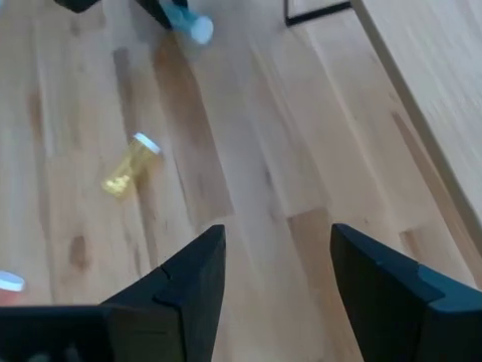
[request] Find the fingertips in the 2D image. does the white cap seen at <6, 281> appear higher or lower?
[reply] lower
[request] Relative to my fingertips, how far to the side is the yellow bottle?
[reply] 4.7 inches left
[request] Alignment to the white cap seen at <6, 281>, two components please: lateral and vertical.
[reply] 9.0 inches left / 5.0 inches down
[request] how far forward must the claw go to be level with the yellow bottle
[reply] 8.4 inches
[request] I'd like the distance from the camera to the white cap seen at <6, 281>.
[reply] 11.2 inches
